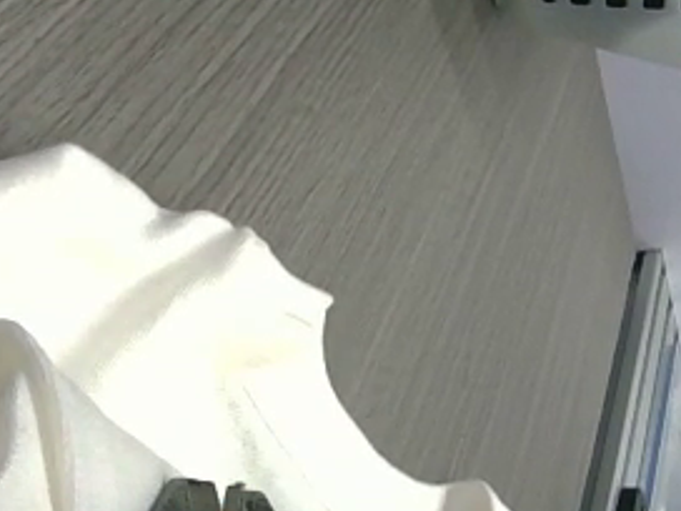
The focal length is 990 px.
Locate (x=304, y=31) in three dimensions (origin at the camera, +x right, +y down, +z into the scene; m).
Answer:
(-0.010, -0.059, 0.273)

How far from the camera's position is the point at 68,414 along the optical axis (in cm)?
12.0

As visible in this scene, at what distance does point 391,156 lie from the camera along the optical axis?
0.32 m

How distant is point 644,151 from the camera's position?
2.193ft

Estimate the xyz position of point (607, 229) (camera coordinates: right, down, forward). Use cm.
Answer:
(14.9, -1.3, 58.1)

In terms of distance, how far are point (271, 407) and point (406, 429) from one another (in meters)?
0.11

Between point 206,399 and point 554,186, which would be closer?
point 206,399

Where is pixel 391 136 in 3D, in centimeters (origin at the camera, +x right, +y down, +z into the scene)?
(1.5, -3.7, 32.0)

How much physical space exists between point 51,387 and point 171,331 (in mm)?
66

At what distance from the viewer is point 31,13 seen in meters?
0.18

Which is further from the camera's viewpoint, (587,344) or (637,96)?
(637,96)

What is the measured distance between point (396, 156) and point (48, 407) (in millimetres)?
213

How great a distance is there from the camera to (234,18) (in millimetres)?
241

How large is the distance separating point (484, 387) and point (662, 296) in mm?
368

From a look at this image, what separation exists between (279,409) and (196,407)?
2.4 cm

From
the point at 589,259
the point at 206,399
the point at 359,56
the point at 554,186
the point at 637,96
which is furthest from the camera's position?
the point at 637,96

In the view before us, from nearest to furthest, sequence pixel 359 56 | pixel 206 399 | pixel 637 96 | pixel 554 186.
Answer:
pixel 206 399, pixel 359 56, pixel 554 186, pixel 637 96

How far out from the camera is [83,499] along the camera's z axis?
4.52 inches

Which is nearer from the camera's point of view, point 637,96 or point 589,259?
point 589,259

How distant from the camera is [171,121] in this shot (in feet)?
0.70

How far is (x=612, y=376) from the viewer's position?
1.912 ft

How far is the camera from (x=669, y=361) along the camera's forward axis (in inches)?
27.62

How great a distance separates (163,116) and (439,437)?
0.17 meters
